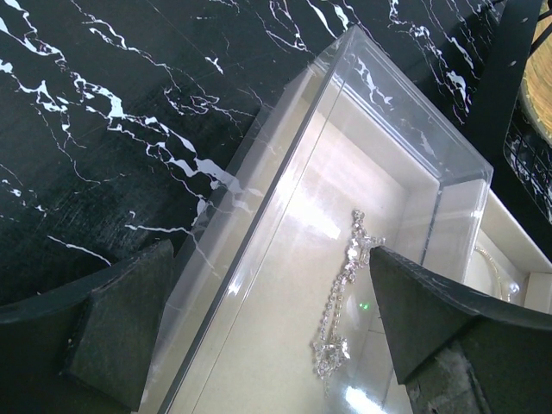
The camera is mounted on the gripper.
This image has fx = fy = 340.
- Of the surface at (9, 289) and the surface at (420, 178), which sits deeper in the scene?
= surface at (420, 178)
- Of the surface at (499, 47) and the surface at (261, 320), which sits deeper in the scene?
= surface at (499, 47)
- Of the surface at (21, 202) and the surface at (233, 68), which sits deeper in the scene?
= surface at (233, 68)
- Say the depth of the surface at (134, 116). Report lengths in cm.
= 21.3
- what is distance between the surface at (261, 320) and the surface at (134, 116)
Report lengths in cm.
= 14.9
